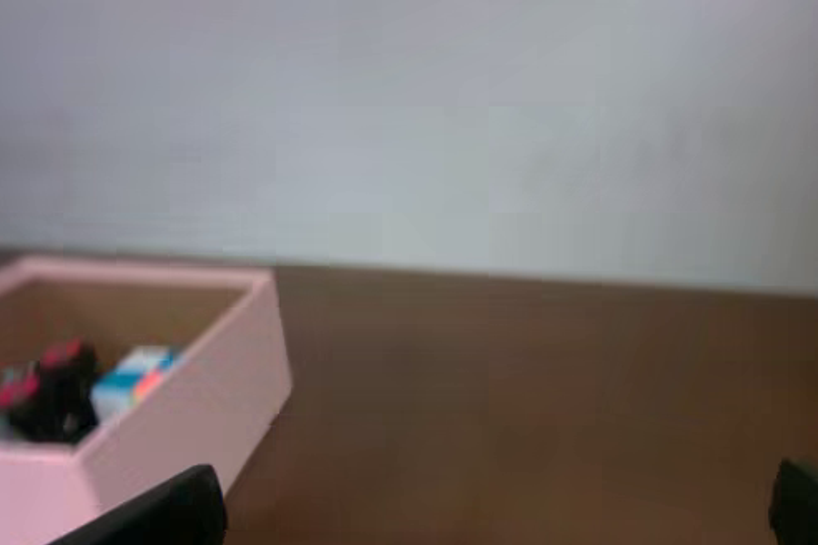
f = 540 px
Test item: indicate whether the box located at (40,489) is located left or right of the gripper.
Left
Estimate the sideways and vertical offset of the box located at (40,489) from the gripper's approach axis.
Left by 0.184 meters; down by 0.093 meters
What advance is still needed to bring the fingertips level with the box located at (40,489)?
Around 0.095 meters
